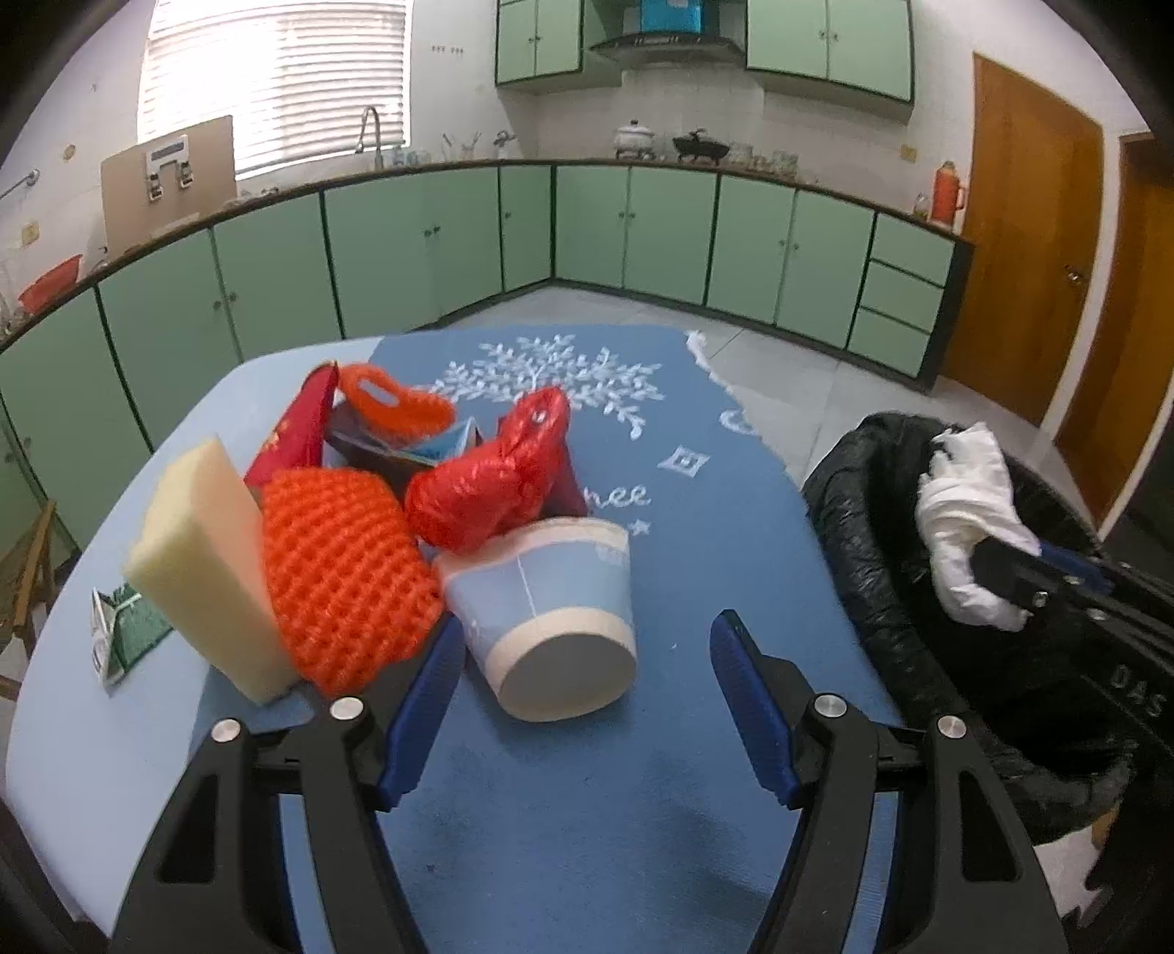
If you cut the photo vertically between the tipped blue paper cup and the pale foam block @ (205, 566), would the pale foam block @ (205, 566) be on the left-hand piece? Answer in JSON. Answer: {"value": "yes"}
Which side of the pale foam block @ (205, 566) would I tap, right or left as seen in the image, to move it closer to the tipped blue paper cup? Answer in JSON. Answer: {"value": "left"}
